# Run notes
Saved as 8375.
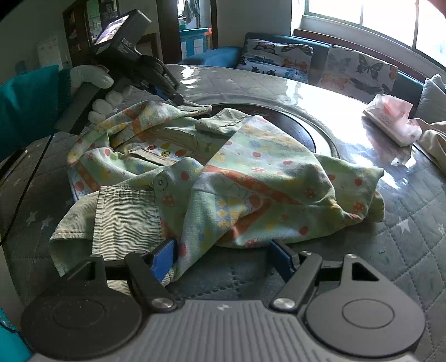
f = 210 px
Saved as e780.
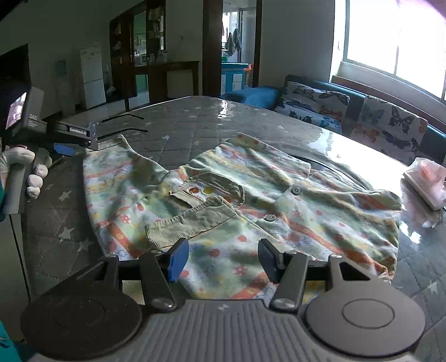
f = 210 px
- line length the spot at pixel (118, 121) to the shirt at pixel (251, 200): 488 mm
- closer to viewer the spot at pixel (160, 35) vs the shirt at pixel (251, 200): The shirt at pixel (251, 200)
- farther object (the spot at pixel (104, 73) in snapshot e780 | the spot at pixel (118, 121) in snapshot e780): The spot at pixel (104, 73) in snapshot e780
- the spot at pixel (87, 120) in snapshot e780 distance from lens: 2853 mm
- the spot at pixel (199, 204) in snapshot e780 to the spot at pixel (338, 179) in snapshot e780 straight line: 237 mm
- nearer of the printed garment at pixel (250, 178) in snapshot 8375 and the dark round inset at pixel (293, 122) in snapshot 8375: The printed garment
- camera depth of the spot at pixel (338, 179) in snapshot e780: 313 mm
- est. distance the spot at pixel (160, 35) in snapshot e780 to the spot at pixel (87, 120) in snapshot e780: 1896 mm
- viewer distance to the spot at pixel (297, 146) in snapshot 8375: 204 mm
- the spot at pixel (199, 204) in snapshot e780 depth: 244 mm
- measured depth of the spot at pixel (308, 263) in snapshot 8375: 83 mm
